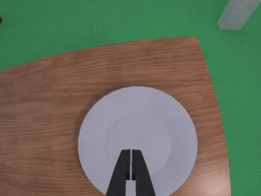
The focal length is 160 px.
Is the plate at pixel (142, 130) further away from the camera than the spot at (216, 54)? no
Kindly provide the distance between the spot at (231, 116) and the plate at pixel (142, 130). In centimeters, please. 118.0
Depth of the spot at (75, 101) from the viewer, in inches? 12.5
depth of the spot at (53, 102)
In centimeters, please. 31.8
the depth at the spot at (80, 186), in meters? 0.267
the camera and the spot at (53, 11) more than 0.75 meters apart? yes
